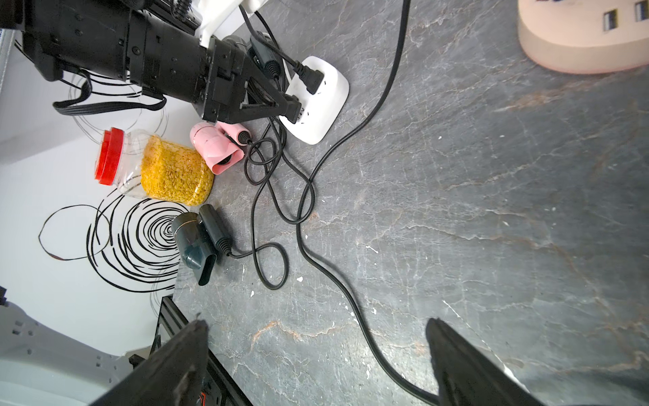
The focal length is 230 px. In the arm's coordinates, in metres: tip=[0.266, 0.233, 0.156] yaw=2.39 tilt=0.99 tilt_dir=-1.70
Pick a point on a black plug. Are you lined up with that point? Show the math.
Black plug: at (312, 76)
Going straight down, the gripper lands at: (428, 302)
Error right in the image ≈ -0.098 m
Error up in the image ≈ 0.250 m
Image right, in the arm's axes = (cos(yaw), sin(yaw)) = (cos(2.39), sin(2.39)) = (-0.731, 0.683)
Image up, in the arm's axes = (-sin(yaw), cos(yaw)) = (-0.683, -0.731)
Move = error right × image right + error up × image up = -0.098 × (-0.731, 0.683) + 0.250 × (-0.683, -0.731) = (-0.099, -0.250) m
New position = tip + move = (0.266, 0.233) + (-0.099, -0.250) = (0.167, -0.017) m
Distance to move = √((-0.099)² + (-0.250)²) = 0.269 m
Lined up (within 0.02 m)? 0.269 ≥ 0.02, so no
